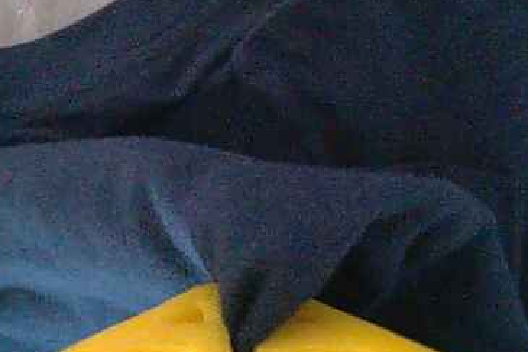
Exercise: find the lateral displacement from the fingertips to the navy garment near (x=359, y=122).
3.4 cm right
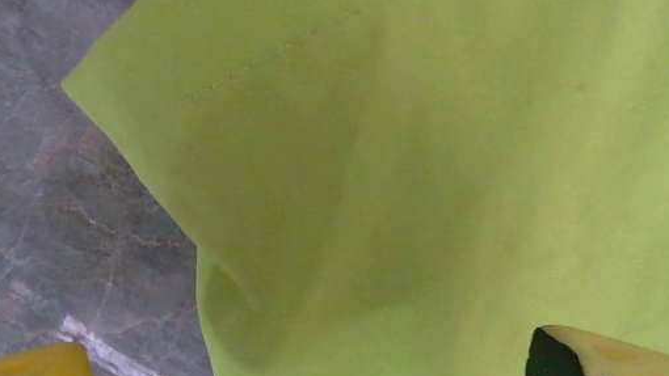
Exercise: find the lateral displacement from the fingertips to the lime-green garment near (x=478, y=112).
4.1 cm right
